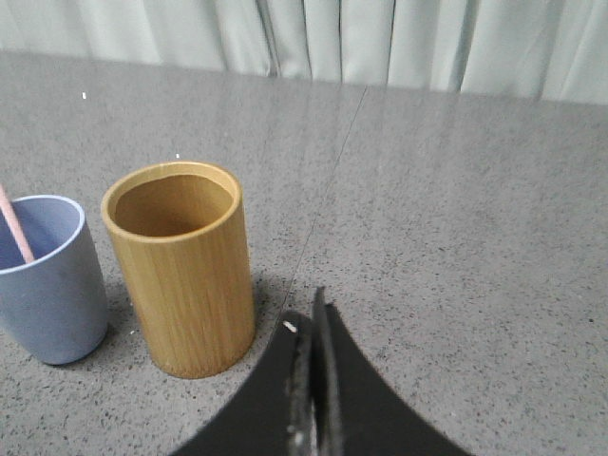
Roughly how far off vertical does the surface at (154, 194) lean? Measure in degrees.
Approx. 4°.
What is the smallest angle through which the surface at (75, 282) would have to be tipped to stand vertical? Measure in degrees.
Approx. 4°.
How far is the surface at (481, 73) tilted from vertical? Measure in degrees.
Approx. 2°.
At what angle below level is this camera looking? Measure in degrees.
Approx. 40°.
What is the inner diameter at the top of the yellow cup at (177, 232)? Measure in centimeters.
Approx. 7.5cm.
